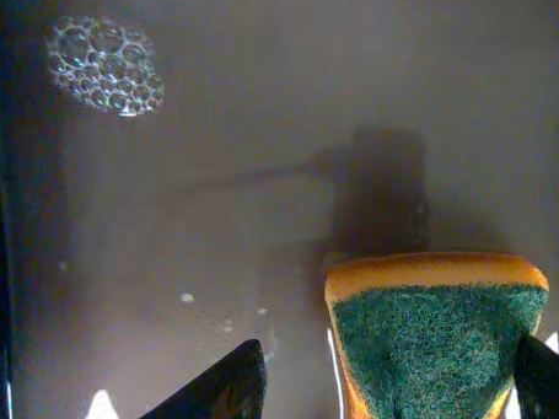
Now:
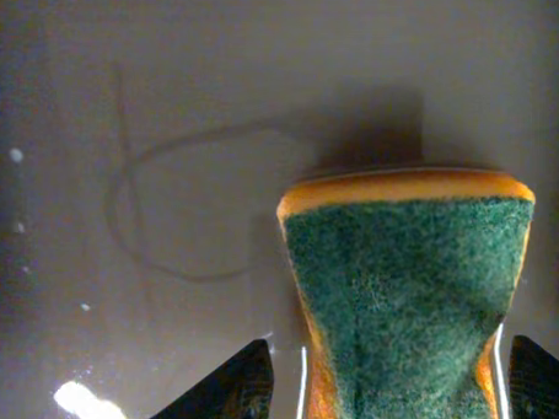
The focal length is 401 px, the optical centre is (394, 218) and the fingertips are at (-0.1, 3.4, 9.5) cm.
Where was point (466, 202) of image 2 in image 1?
[491, 290]
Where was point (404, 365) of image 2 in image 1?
out of view
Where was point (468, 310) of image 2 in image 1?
[491, 385]
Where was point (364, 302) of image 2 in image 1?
[400, 374]
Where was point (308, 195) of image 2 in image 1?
[351, 279]
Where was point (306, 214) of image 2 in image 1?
[352, 301]
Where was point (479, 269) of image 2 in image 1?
[502, 350]
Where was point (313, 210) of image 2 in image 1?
[358, 296]
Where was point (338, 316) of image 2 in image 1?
[381, 386]
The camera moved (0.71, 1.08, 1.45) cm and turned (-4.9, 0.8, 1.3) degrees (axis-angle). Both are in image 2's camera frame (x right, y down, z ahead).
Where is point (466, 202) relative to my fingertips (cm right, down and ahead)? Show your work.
In image 1: (491, 290)
Lens distortion: small
Corrected for the turn = (491, 290) rotated by (4.9, -0.8, -1.3) degrees = (485, 253)
Parallax in y = 253 - 202 = 51 px
Pixels from centre = 253 - 218 = 35 px
Depth = (focal length · move down - pixels from centre · move ahead) / parallax = (401 · 1.08 - 35 · 1.45) / 51 = (433.08 - 50.75) / 51 = 382.33 / 51 = 7.5 cm
Right of the camera = (x - centre x) · depth / focal length = (466 - 394) · 7.5 / 401 = 1.3 cm
Down from the camera = (y - centre y) · depth / focal length = (202 - 218) · 7.5 / 401 = -0.3 cm
Offset = (right, down, depth) - fingertips = (1.3, -0.3, 7.5) - (-0.1, 3.4, 9.5) = (1.4, -3.7, -2.0) cm
Between the fingers? no
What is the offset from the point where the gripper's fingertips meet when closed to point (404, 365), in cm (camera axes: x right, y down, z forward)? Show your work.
In image 1: out of view, so can't triangulate
Estimated depth ≈ 9.0 cm
Right of the camera = (x - centre x) · depth / focal length = (404 - 394) · 9.0 / 401 = 0.2 cm
Down from the camera = (y - centre y) · depth / focal length = (365 - 218) · 9.0 / 401 = 3.3 cm
Offset = (right, down, depth) - fingertips = (0.2, 3.3, 9.0) - (-0.1, 3.4, 9.5) = (0.3, -0.1, -0.5) cm
Between the fingers? yes
